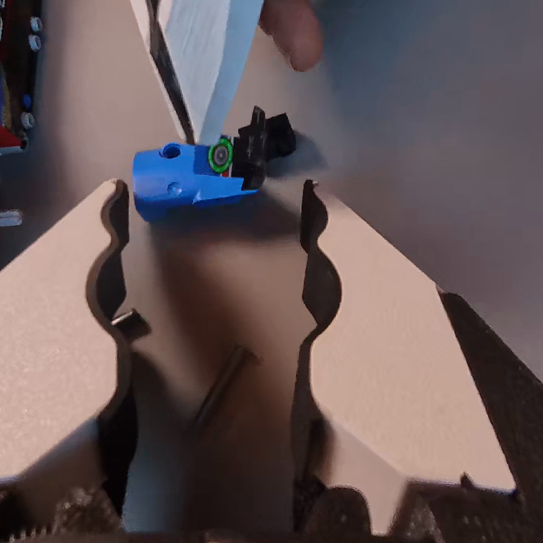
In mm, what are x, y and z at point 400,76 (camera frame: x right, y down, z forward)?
(41, -66, 166)

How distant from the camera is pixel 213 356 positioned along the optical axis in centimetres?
14.7

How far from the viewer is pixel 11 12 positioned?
168mm

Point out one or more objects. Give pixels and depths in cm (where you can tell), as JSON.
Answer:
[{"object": "thin black axle", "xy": [220, 389], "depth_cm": 14.1}, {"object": "small black pin", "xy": [129, 321]}]

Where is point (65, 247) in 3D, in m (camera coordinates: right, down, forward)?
(-0.043, -0.006, 0.099)

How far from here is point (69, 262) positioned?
96 millimetres

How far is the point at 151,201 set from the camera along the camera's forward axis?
14.3 cm

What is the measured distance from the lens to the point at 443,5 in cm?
17.1

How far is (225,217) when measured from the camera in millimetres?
156

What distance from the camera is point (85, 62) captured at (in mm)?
170

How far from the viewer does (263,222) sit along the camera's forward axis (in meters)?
0.156
